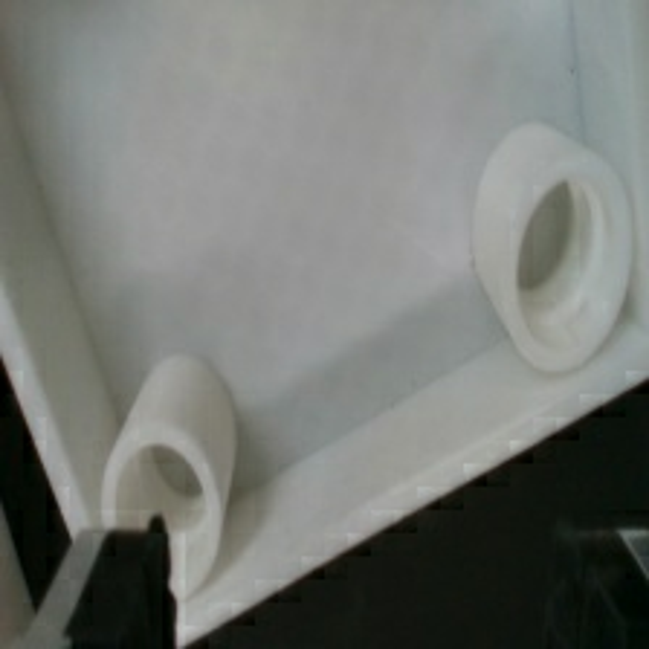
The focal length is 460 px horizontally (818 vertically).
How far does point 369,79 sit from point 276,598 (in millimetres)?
107

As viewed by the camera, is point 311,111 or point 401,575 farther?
point 401,575

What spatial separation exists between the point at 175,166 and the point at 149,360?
0.119ft

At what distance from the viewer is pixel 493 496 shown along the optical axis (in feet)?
0.532

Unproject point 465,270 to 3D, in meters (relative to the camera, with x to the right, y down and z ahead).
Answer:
(0.042, -0.008, 0.142)

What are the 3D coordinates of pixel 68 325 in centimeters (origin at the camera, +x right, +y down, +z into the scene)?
(-7.6, 0.1, 13.5)

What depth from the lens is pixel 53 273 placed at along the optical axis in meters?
0.134

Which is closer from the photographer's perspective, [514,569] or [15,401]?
[15,401]

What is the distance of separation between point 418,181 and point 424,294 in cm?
2.0

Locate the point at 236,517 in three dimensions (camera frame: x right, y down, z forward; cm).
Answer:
(-3.0, 3.6, 15.0)

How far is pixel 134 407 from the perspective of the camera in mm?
132

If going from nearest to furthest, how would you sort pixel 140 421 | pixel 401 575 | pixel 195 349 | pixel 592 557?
1. pixel 592 557
2. pixel 140 421
3. pixel 195 349
4. pixel 401 575

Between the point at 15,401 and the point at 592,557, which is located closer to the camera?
the point at 592,557

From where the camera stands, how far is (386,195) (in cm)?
13.7

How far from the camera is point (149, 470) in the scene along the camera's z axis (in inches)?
5.70

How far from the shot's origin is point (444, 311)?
14.4cm

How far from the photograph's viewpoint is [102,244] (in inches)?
5.39

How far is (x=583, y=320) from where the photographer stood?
0.415 ft

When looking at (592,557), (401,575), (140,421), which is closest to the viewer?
(592,557)

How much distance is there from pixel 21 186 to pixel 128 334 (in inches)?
1.43

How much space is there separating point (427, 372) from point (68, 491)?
106mm

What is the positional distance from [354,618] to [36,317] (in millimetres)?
118

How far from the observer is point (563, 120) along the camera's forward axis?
134 millimetres
